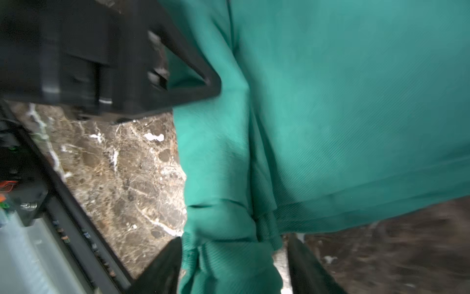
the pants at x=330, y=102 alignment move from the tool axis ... Right: 0.073 meters; up: 0.062 meters.
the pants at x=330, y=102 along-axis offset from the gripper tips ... 0.064 meters.
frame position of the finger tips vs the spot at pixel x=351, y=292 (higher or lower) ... Higher.
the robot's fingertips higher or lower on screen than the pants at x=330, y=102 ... Lower.
